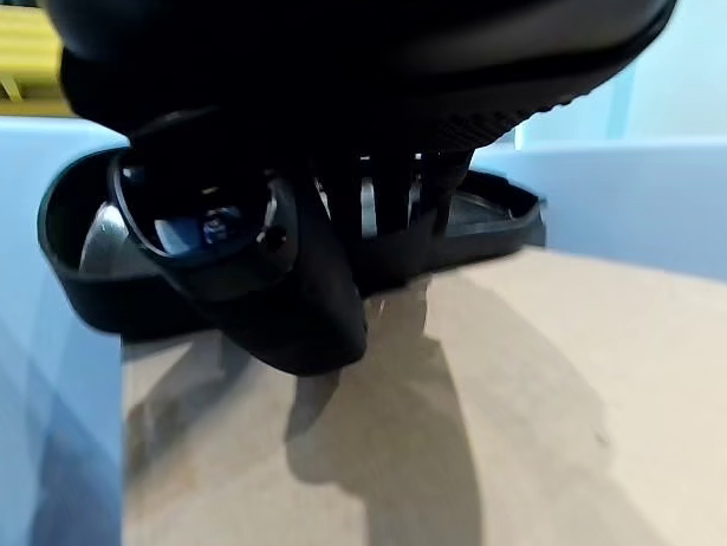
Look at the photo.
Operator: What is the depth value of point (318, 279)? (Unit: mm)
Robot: It's roughly 80 millimeters from the lens.
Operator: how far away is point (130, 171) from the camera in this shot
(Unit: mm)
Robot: 73 millimeters.
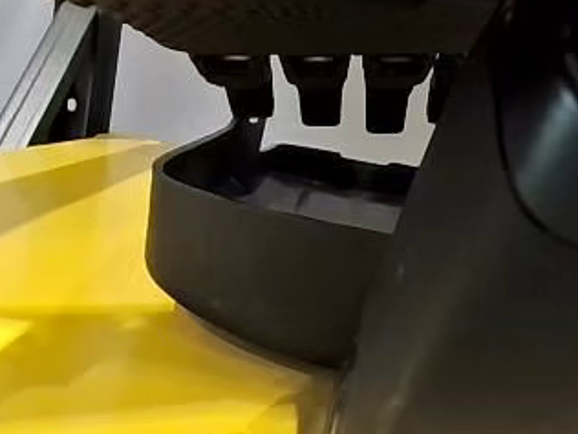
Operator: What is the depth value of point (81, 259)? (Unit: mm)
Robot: It's roughly 173 millimeters from the lens.
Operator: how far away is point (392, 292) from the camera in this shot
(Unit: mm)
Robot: 72 millimeters.
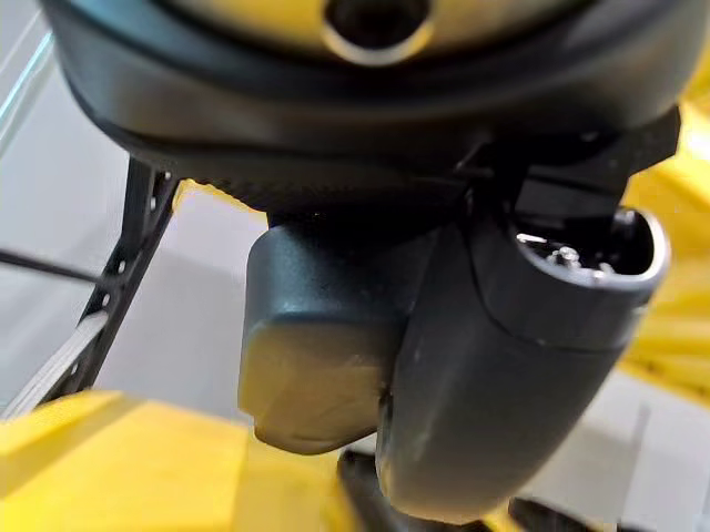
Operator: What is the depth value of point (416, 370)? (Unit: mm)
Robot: It's roughly 73 millimeters from the lens.
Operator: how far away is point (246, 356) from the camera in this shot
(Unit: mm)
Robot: 86 millimeters.
